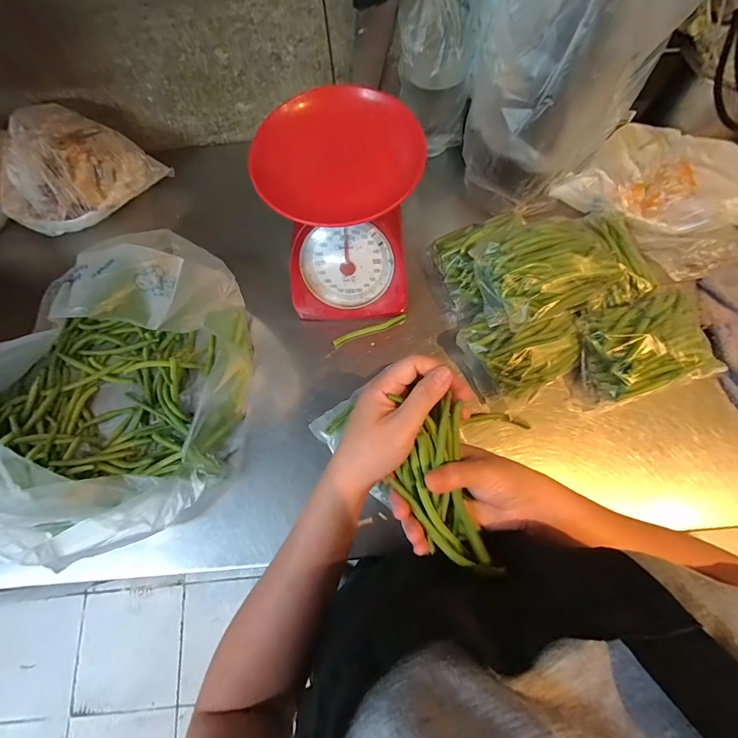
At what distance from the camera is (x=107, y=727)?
1.076m

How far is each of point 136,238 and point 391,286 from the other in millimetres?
257

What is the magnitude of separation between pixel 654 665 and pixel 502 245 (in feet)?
1.154

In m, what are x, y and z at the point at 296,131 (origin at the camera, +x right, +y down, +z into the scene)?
(-0.065, -0.214, 0.346)

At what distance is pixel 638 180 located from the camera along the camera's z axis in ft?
1.533

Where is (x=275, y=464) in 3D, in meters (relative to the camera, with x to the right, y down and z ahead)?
(-0.105, 0.108, 0.433)

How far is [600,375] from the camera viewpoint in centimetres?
40.7

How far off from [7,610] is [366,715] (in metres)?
1.567

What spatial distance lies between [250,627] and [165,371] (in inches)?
11.67

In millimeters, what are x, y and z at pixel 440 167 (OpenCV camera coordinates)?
(113, -319, 607)

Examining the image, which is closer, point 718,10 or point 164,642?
point 718,10

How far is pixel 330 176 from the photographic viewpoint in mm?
345

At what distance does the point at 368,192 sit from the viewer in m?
0.345

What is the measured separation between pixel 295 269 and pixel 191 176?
0.990ft

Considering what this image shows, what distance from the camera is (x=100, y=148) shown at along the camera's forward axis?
0.493 meters

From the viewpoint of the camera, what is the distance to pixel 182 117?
21.78 inches

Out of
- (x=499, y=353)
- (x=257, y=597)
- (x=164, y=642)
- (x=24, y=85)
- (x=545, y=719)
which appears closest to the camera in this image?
(x=545, y=719)

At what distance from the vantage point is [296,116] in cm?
34.6

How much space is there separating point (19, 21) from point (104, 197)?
193 millimetres

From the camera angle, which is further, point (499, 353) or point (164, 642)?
point (164, 642)

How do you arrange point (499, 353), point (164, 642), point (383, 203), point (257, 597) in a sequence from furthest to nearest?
1. point (164, 642)
2. point (499, 353)
3. point (383, 203)
4. point (257, 597)

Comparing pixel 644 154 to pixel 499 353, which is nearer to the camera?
pixel 499 353

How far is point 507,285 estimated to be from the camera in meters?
0.395
